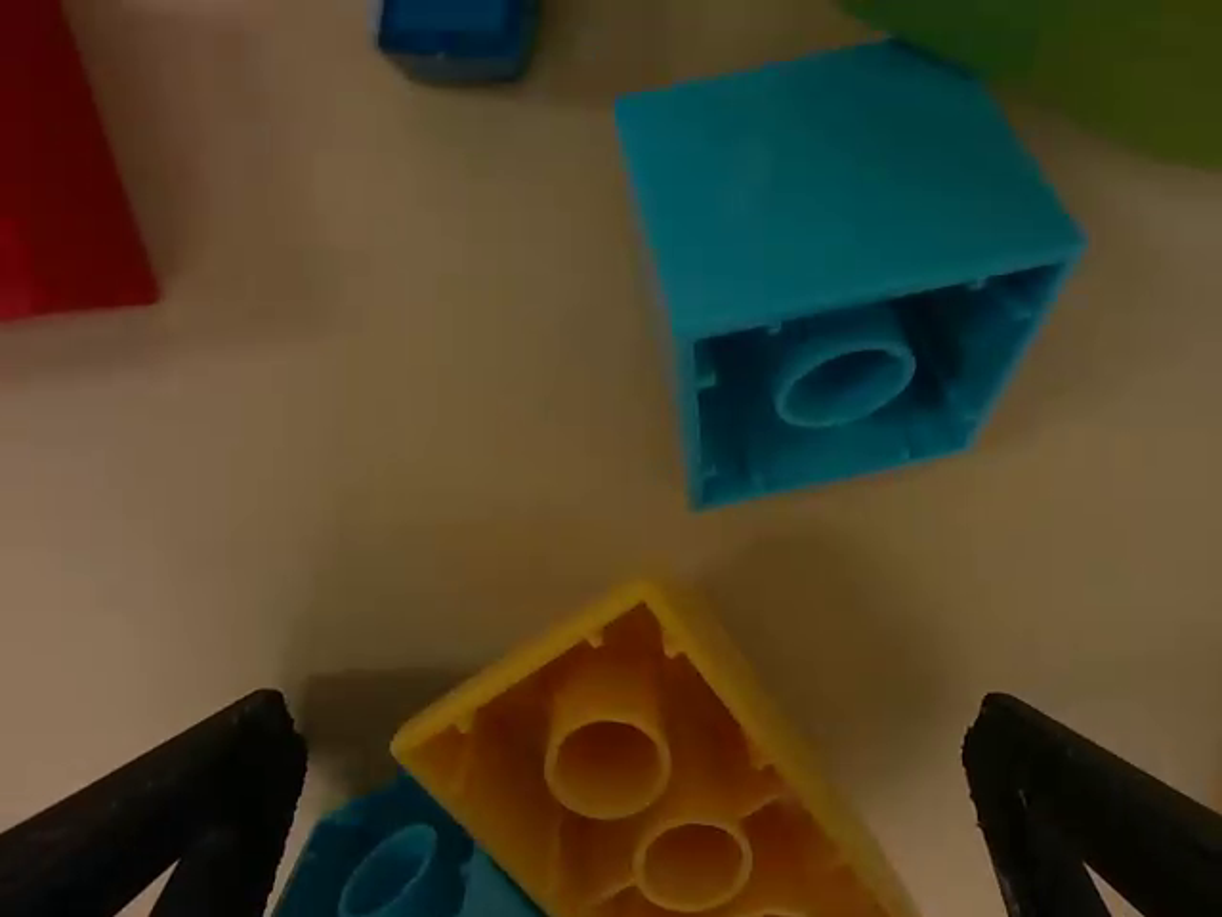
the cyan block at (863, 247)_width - 0.032 meters
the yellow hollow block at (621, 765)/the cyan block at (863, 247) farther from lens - the yellow hollow block
